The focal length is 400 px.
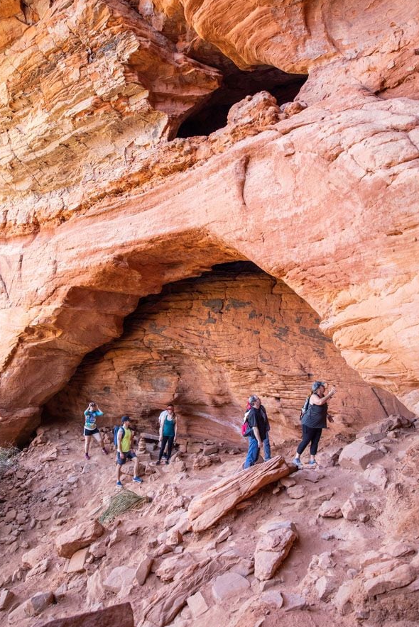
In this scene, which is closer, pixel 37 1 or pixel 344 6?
pixel 344 6

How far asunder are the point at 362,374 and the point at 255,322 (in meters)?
3.88

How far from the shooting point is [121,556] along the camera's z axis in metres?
5.45

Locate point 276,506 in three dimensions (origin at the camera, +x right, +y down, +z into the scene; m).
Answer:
(0.85, 2.45, 5.20)

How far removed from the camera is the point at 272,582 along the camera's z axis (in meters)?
3.88

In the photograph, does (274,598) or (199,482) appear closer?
(274,598)

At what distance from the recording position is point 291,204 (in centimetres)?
550

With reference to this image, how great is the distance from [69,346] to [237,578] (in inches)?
270

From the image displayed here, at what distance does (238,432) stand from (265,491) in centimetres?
469

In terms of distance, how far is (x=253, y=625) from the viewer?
3324 mm

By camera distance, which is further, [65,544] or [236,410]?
[236,410]

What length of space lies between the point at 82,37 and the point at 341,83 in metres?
5.07

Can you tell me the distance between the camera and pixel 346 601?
10.9 ft

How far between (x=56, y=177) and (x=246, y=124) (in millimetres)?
4947

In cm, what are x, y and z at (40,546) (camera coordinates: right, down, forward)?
(-265, 367, 638)

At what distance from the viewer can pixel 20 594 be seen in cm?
546

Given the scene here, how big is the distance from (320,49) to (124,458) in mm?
7686

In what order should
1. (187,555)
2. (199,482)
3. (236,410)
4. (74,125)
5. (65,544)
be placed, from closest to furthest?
1. (187,555)
2. (65,544)
3. (199,482)
4. (74,125)
5. (236,410)

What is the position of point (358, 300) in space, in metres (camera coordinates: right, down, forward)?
(1.87, -0.17, 5.08)

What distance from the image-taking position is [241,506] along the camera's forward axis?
5.19 meters

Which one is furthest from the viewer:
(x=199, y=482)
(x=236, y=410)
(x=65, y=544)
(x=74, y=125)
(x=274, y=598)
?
(x=236, y=410)

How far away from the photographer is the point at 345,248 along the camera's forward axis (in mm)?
5058

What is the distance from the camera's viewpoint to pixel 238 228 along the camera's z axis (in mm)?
6053
